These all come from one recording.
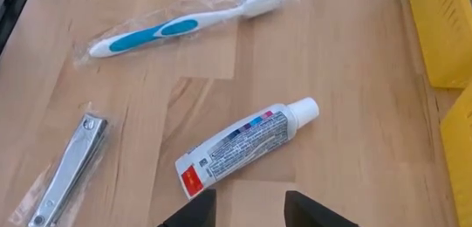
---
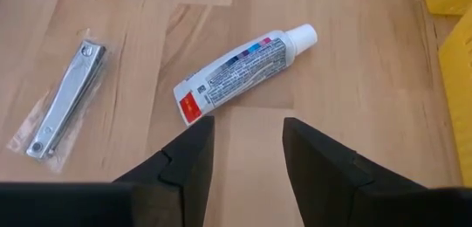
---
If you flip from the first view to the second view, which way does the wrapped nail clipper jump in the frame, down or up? Up
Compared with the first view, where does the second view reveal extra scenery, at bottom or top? Bottom
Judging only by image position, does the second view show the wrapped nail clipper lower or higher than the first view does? Higher
